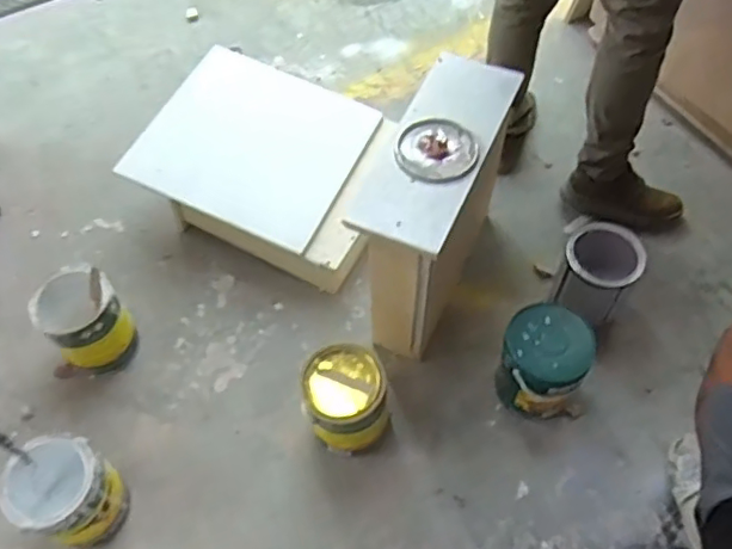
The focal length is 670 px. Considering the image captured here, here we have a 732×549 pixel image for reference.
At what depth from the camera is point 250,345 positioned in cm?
156.1

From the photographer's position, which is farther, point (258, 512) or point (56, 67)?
point (56, 67)

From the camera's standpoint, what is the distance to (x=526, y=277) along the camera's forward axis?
1.637 m

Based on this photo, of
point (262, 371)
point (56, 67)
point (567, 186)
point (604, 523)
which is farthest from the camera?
point (56, 67)

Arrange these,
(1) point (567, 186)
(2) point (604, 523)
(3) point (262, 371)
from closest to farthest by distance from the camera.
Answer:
(2) point (604, 523) < (3) point (262, 371) < (1) point (567, 186)

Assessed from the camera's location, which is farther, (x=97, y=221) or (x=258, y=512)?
(x=97, y=221)

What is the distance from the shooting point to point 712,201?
5.776ft

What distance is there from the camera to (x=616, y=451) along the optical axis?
55.39 inches

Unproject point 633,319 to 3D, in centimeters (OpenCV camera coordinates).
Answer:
(59.8, 10.0, 149.3)

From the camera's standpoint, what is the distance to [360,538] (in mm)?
1309

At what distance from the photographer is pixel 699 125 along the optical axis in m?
1.763

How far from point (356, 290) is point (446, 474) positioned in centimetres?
46.4

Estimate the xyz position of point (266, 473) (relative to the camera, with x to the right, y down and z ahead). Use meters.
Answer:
(-0.209, 0.419, 1.407)

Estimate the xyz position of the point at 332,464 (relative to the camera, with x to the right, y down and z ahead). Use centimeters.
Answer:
(-7.0, 39.6, 138.8)

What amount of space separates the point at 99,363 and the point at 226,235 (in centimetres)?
43.8

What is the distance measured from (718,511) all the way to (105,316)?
1195mm

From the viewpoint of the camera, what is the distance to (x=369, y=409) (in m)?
1.241

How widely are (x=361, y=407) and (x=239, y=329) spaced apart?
468 mm

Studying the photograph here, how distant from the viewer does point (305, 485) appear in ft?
4.549

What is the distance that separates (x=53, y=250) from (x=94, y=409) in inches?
19.33

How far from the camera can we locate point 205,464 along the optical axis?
142.6cm

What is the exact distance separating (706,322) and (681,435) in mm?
282

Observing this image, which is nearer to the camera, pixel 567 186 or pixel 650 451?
pixel 650 451
